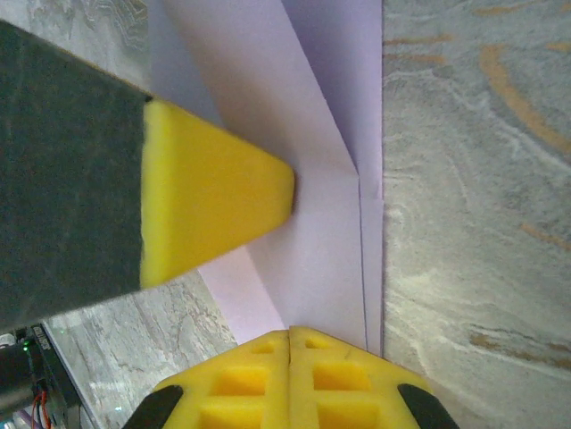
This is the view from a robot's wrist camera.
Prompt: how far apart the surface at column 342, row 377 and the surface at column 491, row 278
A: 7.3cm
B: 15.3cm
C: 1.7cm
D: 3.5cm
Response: D

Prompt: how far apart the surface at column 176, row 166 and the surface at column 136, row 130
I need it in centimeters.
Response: 0.9cm

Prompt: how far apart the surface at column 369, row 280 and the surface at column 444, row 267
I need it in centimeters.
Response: 1.7cm

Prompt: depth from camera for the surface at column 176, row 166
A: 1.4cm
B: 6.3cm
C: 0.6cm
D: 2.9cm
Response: B

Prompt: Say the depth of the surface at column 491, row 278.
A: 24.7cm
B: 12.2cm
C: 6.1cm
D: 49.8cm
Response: C

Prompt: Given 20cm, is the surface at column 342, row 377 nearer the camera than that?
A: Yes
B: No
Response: A

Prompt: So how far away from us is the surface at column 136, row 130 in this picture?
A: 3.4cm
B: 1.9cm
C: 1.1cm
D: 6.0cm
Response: D

